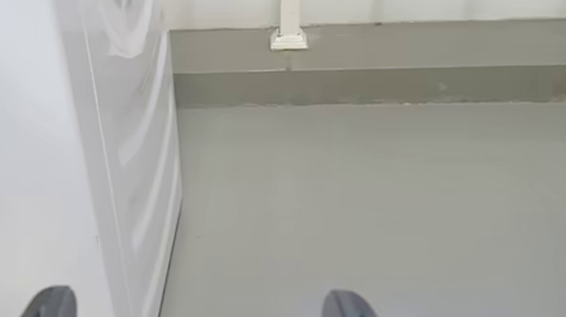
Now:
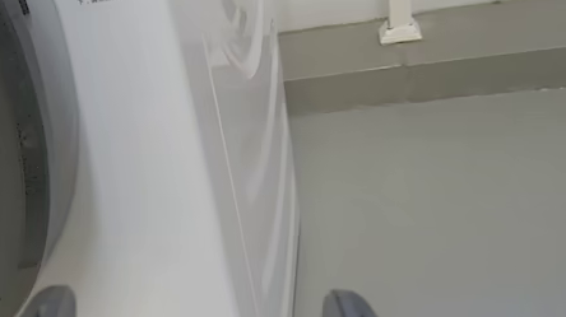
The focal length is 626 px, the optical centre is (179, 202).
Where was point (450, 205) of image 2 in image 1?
[315, 197]
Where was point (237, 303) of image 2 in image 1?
[99, 247]
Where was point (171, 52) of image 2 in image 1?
[47, 12]
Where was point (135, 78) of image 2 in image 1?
[15, 31]
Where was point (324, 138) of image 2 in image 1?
[213, 131]
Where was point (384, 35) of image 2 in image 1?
[274, 41]
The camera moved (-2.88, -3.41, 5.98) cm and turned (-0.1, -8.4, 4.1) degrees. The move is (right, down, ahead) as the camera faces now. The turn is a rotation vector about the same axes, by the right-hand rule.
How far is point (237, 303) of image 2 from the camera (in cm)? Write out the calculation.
In image 1: (99, 247)
Lens distortion: small
Without the rotation = (99, 247) rotated by (0.1, 8.4, -4.1) degrees = (194, 248)
Disparity in y = 248 - 303 = -55 px
Pixels from centre = 248 - 202 = 46 px
Depth = (focal length * move down - pixels from centre * move ahead) / disparity = (626 * (-3.41) - 46 * 5.98) / (-55) = (-2134.66 - 275.08) / (-55) = -2409.74 / (-55) = 43.8 cm
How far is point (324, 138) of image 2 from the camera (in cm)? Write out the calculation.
In image 1: (213, 131)
Lens distortion: small
Without the rotation = (213, 131) rotated by (0.1, 8.4, -4.1) degrees = (301, 123)
Disparity in x = 301 - 324 = -23 px
Pixels from centre = 301 - 179 = 122 px
Depth = (focal length * move right - pixels from centre * move ahead) / disparity = (626 * (-2.88) - 122 * 5.98) / (-23) = (-1802.88 - 729.56) / (-23) = -2532.44 / (-23) = 110.1 cm
